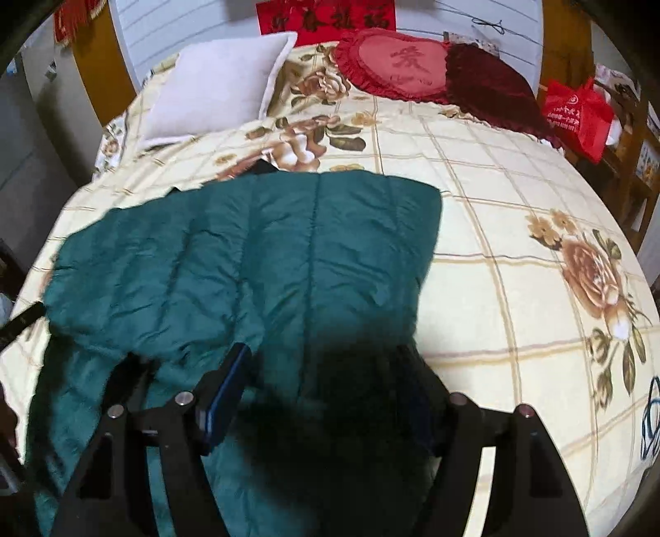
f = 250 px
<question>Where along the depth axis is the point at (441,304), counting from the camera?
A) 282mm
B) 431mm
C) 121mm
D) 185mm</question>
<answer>D</answer>
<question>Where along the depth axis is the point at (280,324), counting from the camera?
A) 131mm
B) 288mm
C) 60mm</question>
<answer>A</answer>
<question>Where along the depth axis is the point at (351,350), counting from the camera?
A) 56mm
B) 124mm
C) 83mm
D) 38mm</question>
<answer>B</answer>
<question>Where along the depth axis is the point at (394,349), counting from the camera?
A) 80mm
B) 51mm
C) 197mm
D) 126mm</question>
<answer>D</answer>
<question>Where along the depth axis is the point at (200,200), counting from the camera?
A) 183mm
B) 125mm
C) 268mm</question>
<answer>A</answer>
